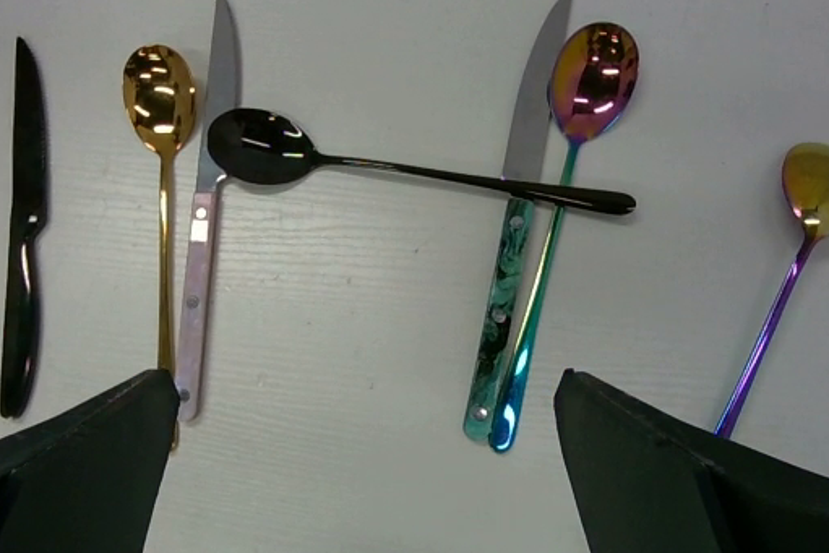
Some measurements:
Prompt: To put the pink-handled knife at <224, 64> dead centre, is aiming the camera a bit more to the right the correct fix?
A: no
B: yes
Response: A

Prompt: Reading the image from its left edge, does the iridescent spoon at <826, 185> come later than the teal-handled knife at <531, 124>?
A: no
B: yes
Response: B

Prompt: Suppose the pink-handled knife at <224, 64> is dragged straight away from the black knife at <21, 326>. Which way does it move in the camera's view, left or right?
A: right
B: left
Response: A

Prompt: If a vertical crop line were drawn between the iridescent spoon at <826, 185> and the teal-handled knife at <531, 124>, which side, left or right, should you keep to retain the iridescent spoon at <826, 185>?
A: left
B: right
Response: B

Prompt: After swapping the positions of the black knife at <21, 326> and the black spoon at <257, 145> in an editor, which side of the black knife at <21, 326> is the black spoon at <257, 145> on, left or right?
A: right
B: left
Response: B

